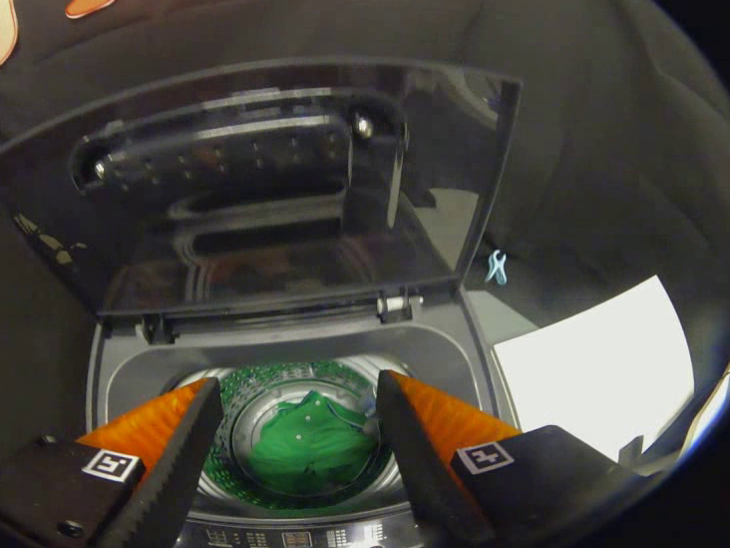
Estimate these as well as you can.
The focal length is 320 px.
Which of these is closer to the viewer: the washing machine at (x=129, y=372) or the spot at pixel (x=473, y=421)?
spot at pixel (x=473, y=421)
Report the point-to-point distance between the washing machine at (x=129, y=372) and the spot at pixel (x=271, y=256). [inches]
8.2
If you measured straight from the spot at pixel (x=450, y=28) to the spot at pixel (x=337, y=296) with a ruler, what would you get (inches)?
26.7
Is the separation between the spot at pixel (x=126, y=260) and the camera under 4 inches?
no
